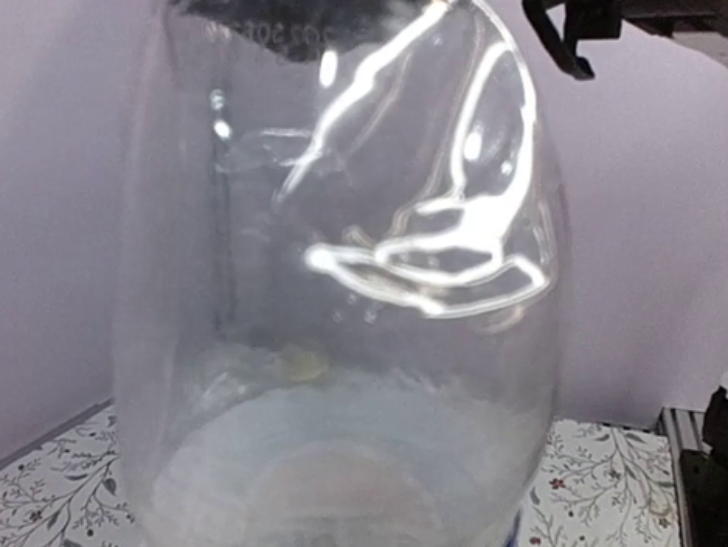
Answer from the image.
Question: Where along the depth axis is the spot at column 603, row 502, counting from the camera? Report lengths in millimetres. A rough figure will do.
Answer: 494 mm.

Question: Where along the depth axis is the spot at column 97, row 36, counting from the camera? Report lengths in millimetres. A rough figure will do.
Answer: 575 mm.

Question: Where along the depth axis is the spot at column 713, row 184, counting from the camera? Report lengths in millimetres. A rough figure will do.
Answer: 577 mm.

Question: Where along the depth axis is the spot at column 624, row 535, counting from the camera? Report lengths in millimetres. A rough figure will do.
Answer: 442 mm.

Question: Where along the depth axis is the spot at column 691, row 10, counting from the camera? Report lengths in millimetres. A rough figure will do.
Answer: 191 mm.

